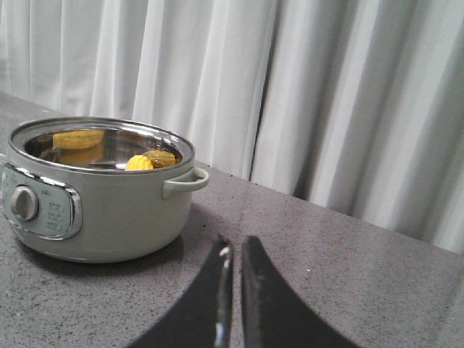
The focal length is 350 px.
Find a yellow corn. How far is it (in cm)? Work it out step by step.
Position in the image: (139, 164)
Edges: (127, 163), (151, 161)
Span in the image = √((151 − 127)² + (163 − 161)²) = 24 px
Physical span ≈ 3.8 cm
Depth = focal length × physical span ÷ span in the image = 350 × 3.8 ÷ 24 = 55.4 cm
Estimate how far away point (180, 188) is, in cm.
43.7
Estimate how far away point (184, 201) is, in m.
0.49
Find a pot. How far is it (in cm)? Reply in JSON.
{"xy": [117, 218], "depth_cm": 41.6}
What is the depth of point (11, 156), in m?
0.41
